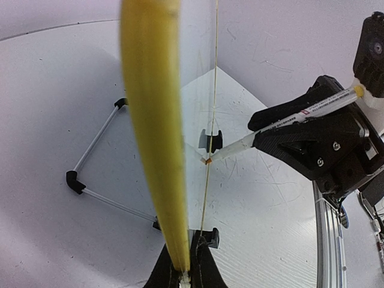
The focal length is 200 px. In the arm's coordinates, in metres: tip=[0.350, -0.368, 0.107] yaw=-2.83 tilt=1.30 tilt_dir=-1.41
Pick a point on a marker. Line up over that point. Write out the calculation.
Marker: pixel (288, 120)
Going straight down, the gripper lands at: (130, 271)
Gap right in the picture ≈ 0.052 m
Gap up in the picture ≈ 0.073 m
Picture right, in the arm's axes = (cos(yaw), sin(yaw)) = (cos(-2.83), sin(-2.83)) = (-0.952, -0.307)
Picture up, in the arm's axes = (-sin(yaw), cos(yaw)) = (0.307, -0.952)
Move = gap right * picture right + gap up * picture up = 0.052 * (-0.952, -0.307) + 0.073 * (0.307, -0.952) = (-0.027, -0.085) m
Target = tip + move = (0.350, -0.368) + (-0.027, -0.085) = (0.323, -0.453) m
Length of the move = sqrt((-0.027)^2 + (-0.085)^2) = 0.089 m
Lined up already (within 0.02 m)? 0.089 >= 0.02, so no
